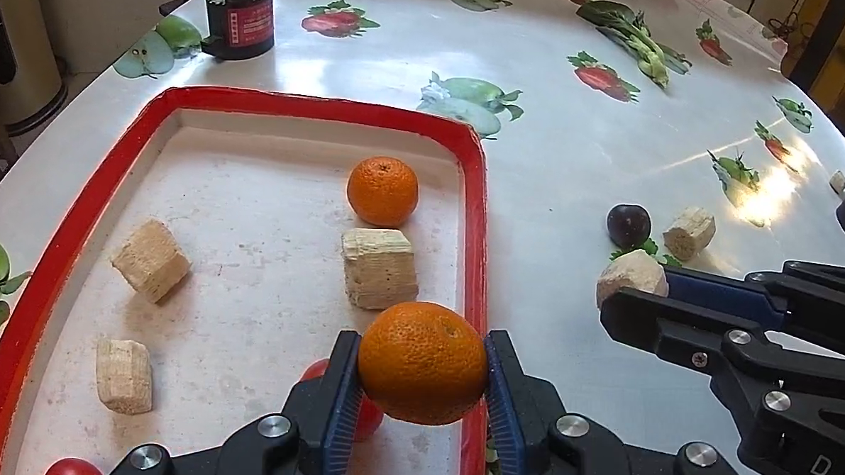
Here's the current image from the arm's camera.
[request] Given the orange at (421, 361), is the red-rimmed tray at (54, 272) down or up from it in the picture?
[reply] Up.
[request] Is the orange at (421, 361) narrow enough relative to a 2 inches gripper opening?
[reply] Yes.
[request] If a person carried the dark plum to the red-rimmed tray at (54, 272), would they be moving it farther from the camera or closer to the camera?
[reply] Closer.
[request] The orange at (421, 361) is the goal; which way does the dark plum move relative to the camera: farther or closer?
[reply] Closer.
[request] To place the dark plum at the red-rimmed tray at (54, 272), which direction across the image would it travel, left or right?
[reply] Left.
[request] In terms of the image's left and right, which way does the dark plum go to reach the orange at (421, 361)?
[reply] Left.
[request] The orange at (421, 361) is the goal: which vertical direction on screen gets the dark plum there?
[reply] Down.
